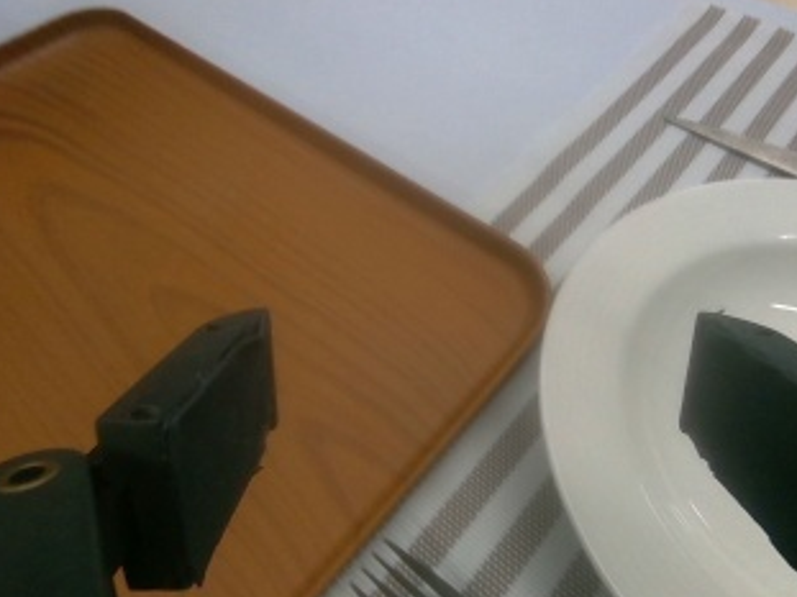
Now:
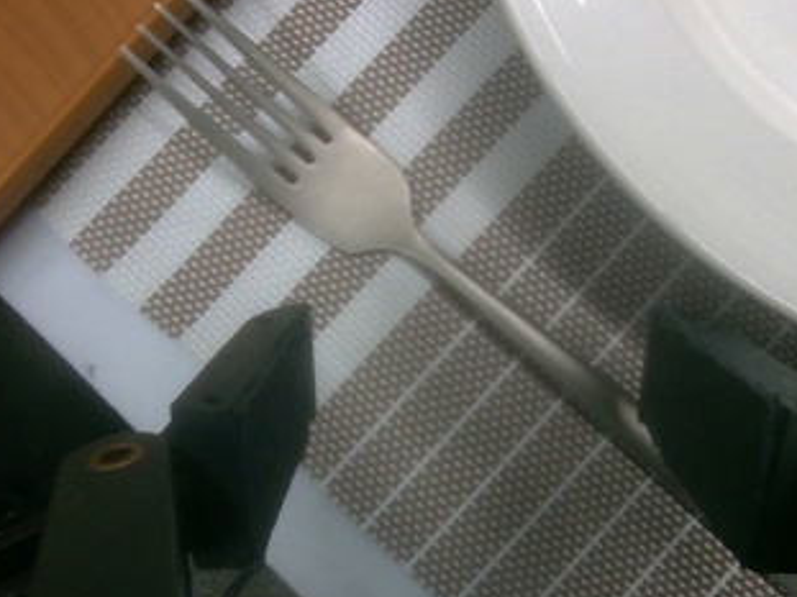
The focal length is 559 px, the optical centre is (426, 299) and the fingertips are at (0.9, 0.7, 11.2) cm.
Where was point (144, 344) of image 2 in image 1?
out of view
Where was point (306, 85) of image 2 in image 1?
[444, 580]
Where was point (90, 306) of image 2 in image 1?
out of view
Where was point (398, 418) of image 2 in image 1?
out of view
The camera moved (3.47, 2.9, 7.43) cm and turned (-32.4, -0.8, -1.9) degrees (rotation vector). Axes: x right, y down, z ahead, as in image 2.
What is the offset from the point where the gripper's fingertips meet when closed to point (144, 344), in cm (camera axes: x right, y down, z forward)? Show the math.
In image 1: out of view, so can't triangulate
Estimated depth ≈ 12.9 cm
Right of the camera = (x − centre x) × depth ÷ focal length = (144 − 426) × 12.9 ÷ 559 = -6.5 cm
Down from the camera = (y − centre y) × depth ÷ focal length = (344 − 299) × 12.9 ÷ 559 = 1.0 cm
From the fingertips = (right, down, depth) − fingertips = (-6.5, 1.0, 12.9) − (0.9, 0.7, 11.2) = (-7.4, 0.3, 1.7) cm
Between the fingers? no
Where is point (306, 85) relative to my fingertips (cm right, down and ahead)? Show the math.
In image 1: (444, 580)
Lens distortion: small
Without the rotation = (444, 580) rotated by (32.4, 0.8, 1.9) degrees = (446, 244)
Parallax in y = 244 − 85 = 159 px
Pixels from centre = 244 − 299 = -55 px
Depth = (focal length × move down − pixels from centre × move ahead) ÷ parallax = (559 × 2.9 − (-55) × 7.43) ÷ 159 = (1621.1 − (-408.65)) ÷ 159 = 2029.75 ÷ 159 = 12.8 cm
Right of the camera = (x − centre x) × depth ÷ focal length = (306 − 426) × 12.8 ÷ 559 = -2.7 cm
Down from the camera = (y − centre y) × depth ÷ focal length = (85 − 299) × 12.8 ÷ 559 = -4.9 cm
From the fingertips = (right, down, depth) − fingertips = (-2.7, -4.9, 12.8) − (0.9, 0.7, 11.2) = (-3.6, -5.6, 1.6) cm
Between the fingers? no
